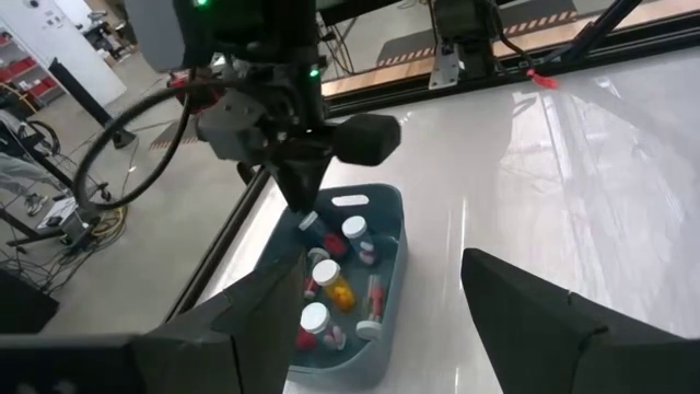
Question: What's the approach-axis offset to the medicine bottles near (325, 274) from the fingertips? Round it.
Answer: 8 inches in the pointing direction.

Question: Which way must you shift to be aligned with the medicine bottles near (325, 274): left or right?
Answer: Left, as far as I can tell.

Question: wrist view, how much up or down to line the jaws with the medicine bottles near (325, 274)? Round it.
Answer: Offset is 5 inches down.

